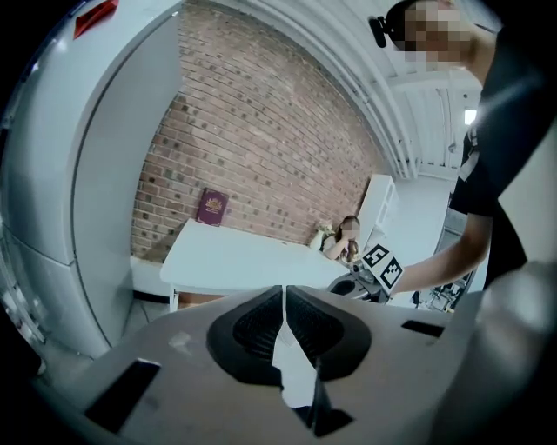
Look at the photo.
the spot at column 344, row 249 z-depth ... 51.0 in
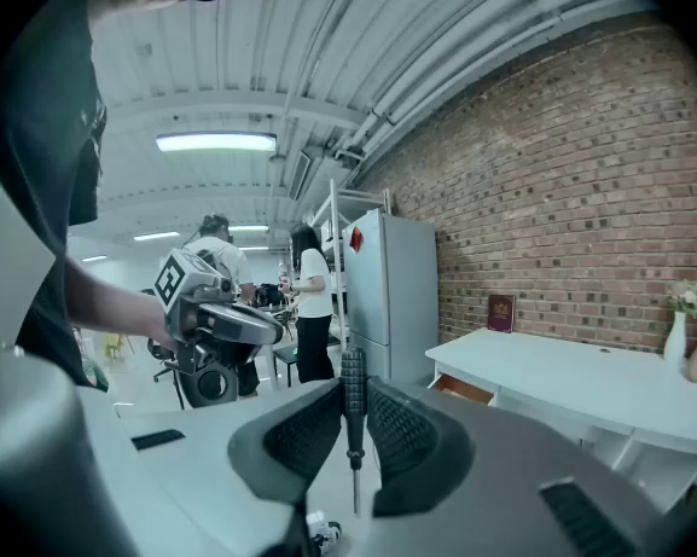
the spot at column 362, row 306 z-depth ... 50.2 in
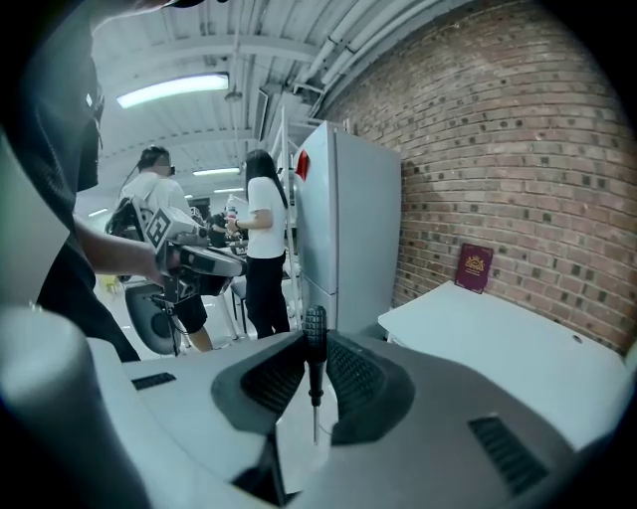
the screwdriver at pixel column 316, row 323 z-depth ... 4.2 in
